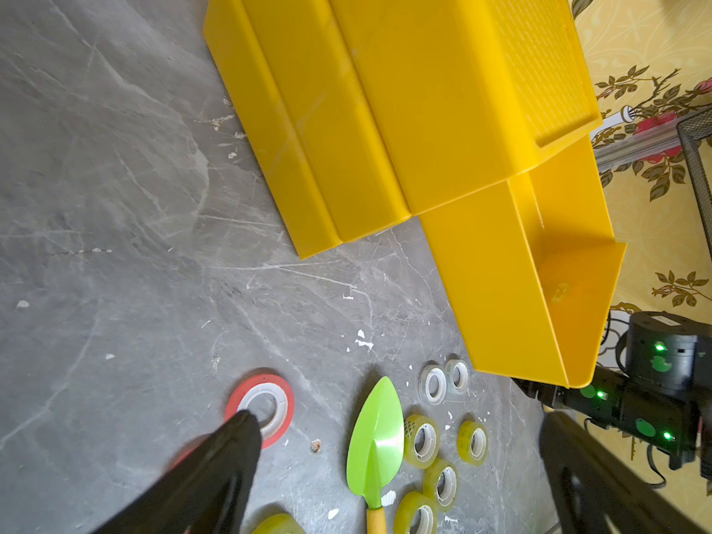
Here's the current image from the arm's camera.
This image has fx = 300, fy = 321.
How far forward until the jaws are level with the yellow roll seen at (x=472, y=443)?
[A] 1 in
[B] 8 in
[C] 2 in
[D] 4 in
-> B
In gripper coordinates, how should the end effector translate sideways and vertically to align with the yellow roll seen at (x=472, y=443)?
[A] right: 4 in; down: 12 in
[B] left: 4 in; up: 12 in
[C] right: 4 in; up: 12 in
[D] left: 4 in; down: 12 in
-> A
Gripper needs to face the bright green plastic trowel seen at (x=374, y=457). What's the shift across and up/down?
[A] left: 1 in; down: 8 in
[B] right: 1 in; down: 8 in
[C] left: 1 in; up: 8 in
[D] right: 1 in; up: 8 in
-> A
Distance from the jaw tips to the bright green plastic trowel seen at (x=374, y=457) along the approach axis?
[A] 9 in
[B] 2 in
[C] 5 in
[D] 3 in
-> C
